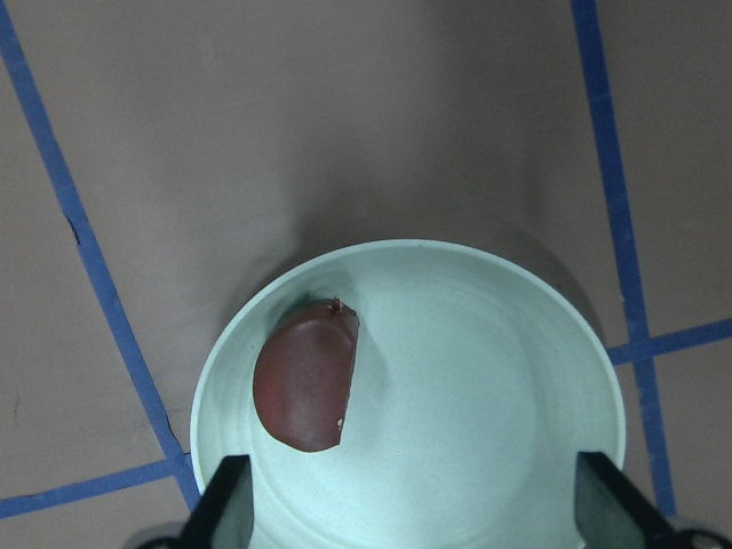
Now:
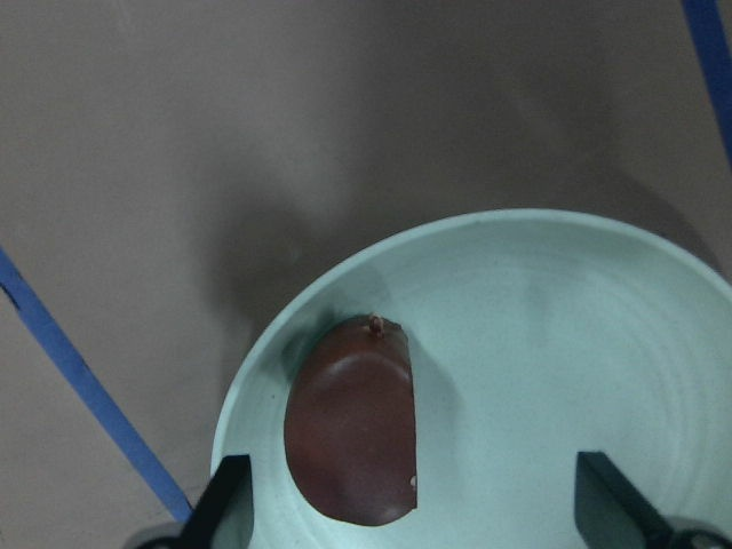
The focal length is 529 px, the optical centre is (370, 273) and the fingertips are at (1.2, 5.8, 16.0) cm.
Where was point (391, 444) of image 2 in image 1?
[329, 390]
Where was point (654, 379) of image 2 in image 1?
[538, 393]
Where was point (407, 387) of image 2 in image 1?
[349, 351]
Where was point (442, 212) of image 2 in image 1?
[400, 234]
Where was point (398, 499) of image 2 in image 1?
[327, 433]
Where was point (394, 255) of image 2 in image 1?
[358, 259]
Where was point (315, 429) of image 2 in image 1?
[276, 372]
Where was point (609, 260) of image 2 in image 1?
[514, 295]
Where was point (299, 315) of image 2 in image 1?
[282, 289]
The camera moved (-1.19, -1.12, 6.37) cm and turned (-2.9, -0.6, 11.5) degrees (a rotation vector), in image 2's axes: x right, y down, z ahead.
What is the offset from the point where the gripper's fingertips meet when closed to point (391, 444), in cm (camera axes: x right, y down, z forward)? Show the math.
Match in image 1: (329, 390)
Lens distortion: small
With the camera's turn undone = (329, 390) rotated by (2.9, 0.6, -11.5) degrees = (356, 368)
Disparity in y = 368 − 444 = -76 px
Pixels from centre = 368 − 273 = 95 px
Depth = (focal length × move down − pixels from centre × move ahead) / disparity = (529 × (-1.12) − 95 × 6.37) / (-76) = (-592.48 − 605.15) / (-76) = -1197.63 / (-76) = 15.8 cm
Right of the camera = (x − centre x) × depth / focal length = (391 − 370) × 15.8 / 529 = 0.6 cm
Down from the camera = (y − centre y) × depth / focal length = (444 − 273) × 15.8 / 529 = 5.1 cm
From the fingertips = (right, down, depth) − fingertips = (0.6, 5.1, 15.8) − (1.2, 5.8, 16.0) = (-0.6, -0.7, -0.2) cm
Would closing now pinch that exact spot? yes
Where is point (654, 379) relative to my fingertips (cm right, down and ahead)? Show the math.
Match in image 1: (538, 393)
Lens distortion: small
With the camera's turn undone = (538, 393) rotated by (2.9, 0.6, -11.5) degrees = (560, 330)
Disparity in x = 560 − 654 = -94 px
Pixels from centre = 560 − 370 = 190 px
Depth = (focal length × move right − pixels from centre × move ahead) / disparity = (529 × (-1.19) − 190 × 6.37) / (-94) = (-629.51 − 1210.3) / (-94) = -1839.81 / (-94) = 19.6 cm
Right of the camera = (x − centre x) × depth / focal length = (654 − 370) × 19.6 / 529 = 10.5 cm
Down from the camera = (y − centre y) × depth / focal length = (379 − 273) × 19.6 / 529 = 3.9 cm
From the fingertips = (right, down, depth) − fingertips = (10.5, 3.9, 19.6) − (1.2, 5.8, 16.0) = (9.3, -1.9, 3.6) cm
Would closing now pinch that exact spot? no
